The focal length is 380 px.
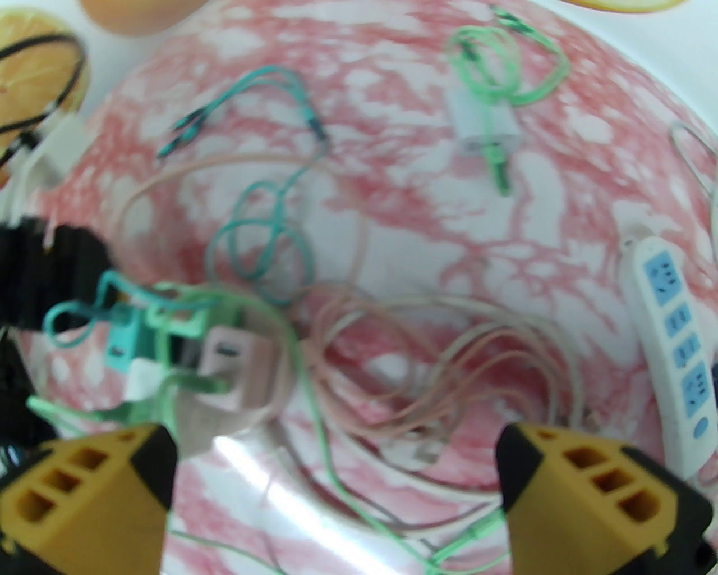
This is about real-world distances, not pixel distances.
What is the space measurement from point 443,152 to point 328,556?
304mm

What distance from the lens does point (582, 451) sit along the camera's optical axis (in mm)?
68

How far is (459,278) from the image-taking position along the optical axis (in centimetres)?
23.8

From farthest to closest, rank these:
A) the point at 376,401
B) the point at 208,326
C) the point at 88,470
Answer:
the point at 376,401
the point at 208,326
the point at 88,470

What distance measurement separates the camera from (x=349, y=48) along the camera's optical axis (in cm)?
32.1

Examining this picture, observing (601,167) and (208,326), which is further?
(601,167)

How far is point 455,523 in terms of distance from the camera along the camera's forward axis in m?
0.189

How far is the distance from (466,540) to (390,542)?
0.050 meters

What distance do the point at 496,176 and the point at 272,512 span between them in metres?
0.278

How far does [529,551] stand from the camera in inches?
2.48

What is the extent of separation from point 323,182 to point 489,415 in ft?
0.661

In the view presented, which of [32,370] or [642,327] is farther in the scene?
[32,370]

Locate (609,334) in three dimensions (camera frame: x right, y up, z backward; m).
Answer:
(0.191, -0.043, -0.205)

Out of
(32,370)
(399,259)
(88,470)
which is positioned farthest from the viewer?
(32,370)

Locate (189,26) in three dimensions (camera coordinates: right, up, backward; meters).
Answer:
(-0.204, 0.340, -0.397)

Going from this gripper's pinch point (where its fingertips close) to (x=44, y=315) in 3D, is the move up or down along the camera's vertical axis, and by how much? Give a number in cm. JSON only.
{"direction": "up", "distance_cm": 2.6}

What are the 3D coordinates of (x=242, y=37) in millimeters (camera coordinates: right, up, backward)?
(-110, 272, -359)

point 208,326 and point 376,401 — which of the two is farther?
point 376,401

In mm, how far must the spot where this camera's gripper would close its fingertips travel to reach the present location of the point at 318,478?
150

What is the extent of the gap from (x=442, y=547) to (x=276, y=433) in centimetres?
13.9

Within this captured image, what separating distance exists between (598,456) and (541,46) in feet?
1.282

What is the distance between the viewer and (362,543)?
0.640 feet

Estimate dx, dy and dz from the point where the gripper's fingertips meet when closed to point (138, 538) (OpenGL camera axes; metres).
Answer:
(-0.051, -0.017, 0.027)

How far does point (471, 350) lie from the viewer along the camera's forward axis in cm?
21.9

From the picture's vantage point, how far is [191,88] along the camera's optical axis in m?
0.344

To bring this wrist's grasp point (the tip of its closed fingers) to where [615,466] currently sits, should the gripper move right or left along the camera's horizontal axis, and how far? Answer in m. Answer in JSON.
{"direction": "right", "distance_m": 0.060}

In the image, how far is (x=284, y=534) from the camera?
20.4 cm
